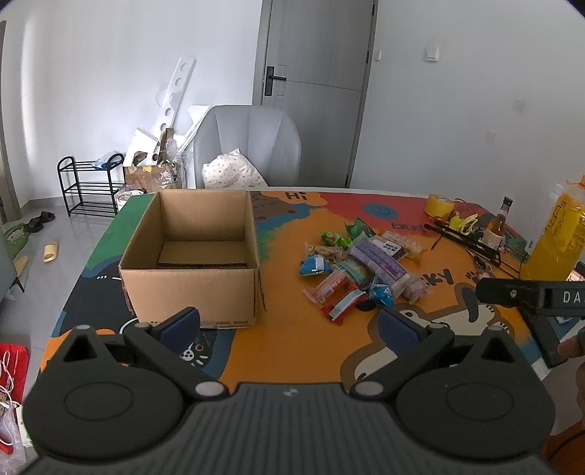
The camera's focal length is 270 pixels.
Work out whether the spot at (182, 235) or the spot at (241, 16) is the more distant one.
the spot at (241, 16)
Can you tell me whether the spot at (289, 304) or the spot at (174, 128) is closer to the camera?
the spot at (289, 304)
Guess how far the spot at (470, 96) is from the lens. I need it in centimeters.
~87.5 centimeters
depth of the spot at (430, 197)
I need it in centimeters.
~67.9 centimeters
